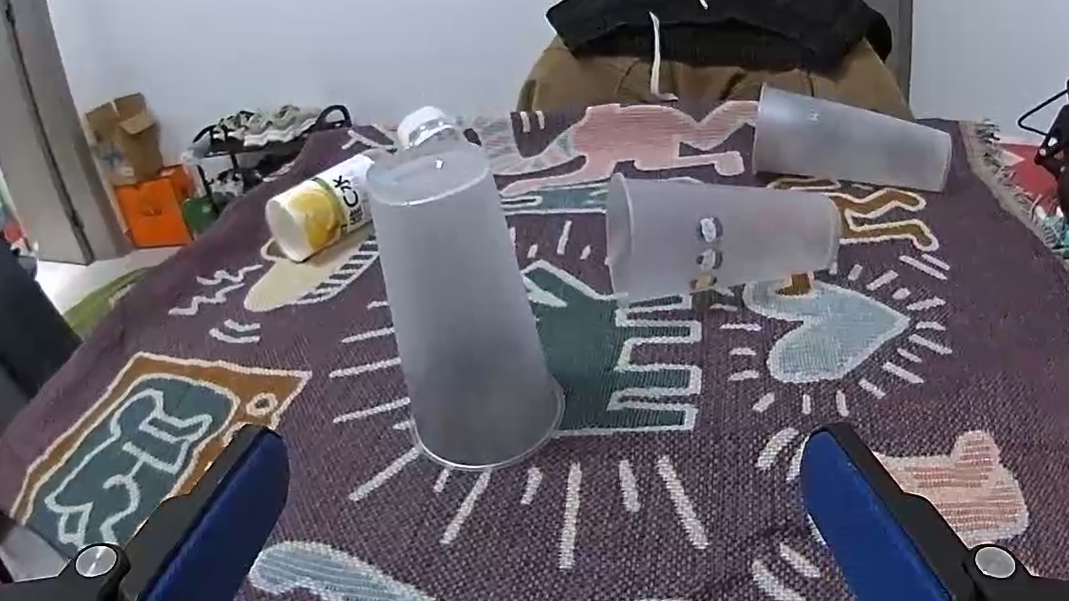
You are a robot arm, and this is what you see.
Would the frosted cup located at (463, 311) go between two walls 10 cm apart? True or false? true
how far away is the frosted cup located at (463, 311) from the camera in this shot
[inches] 10.8 in
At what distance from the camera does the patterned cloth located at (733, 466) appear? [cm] 27.9 cm
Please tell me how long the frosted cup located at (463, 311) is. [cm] 16.8 cm
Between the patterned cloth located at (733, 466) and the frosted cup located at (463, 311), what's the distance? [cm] 15.1 cm
